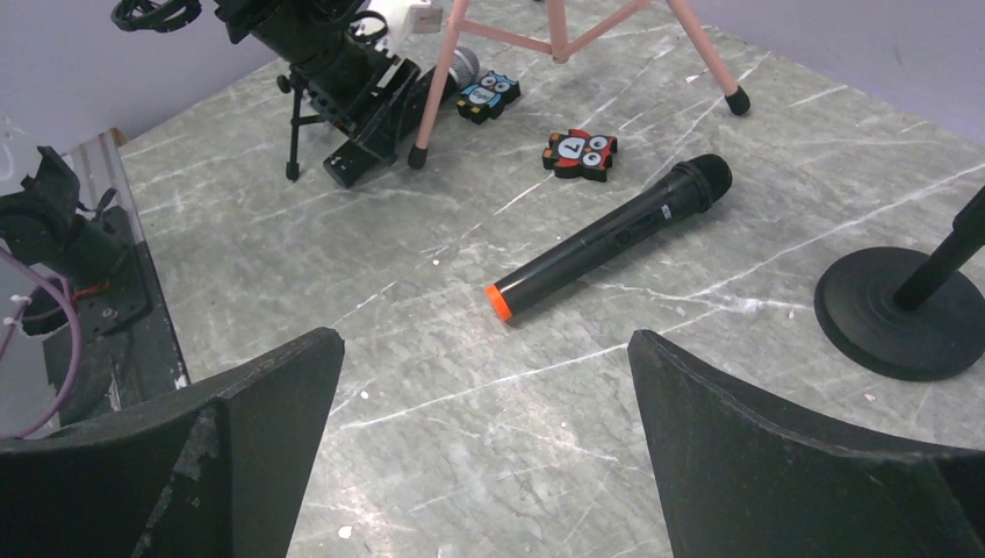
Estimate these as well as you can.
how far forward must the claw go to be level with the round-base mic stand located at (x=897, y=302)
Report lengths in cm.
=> Close to 14.3 centimeters.
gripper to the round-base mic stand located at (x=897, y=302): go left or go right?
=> Should be right.
